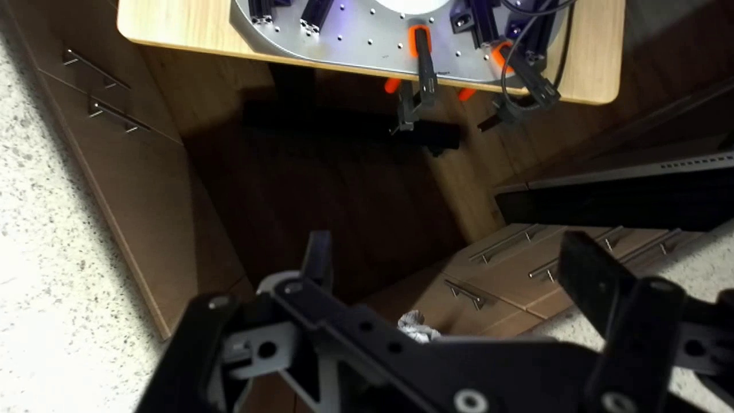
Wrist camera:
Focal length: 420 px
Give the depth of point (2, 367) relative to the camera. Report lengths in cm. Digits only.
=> 45.0
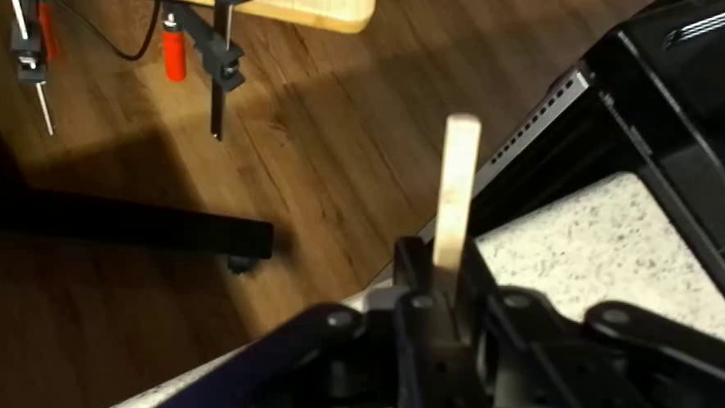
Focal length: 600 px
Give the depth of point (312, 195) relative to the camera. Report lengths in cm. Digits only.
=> 135.2
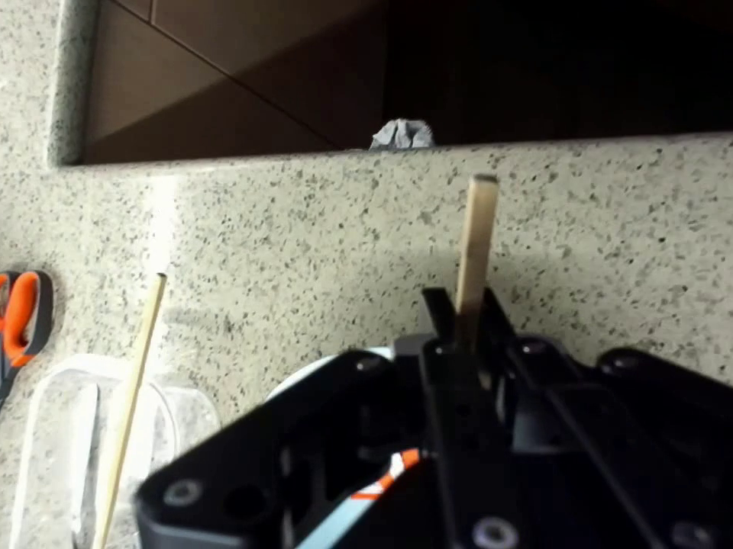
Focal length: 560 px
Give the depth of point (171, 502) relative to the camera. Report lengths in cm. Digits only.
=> 8.2
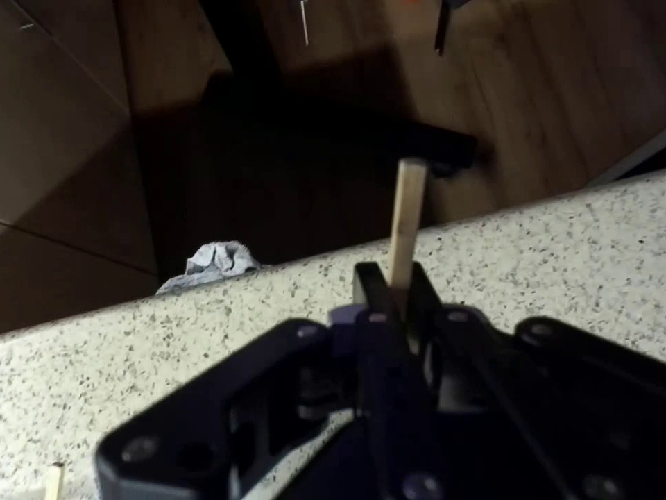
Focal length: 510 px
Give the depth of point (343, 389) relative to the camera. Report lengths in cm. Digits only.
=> 12.4
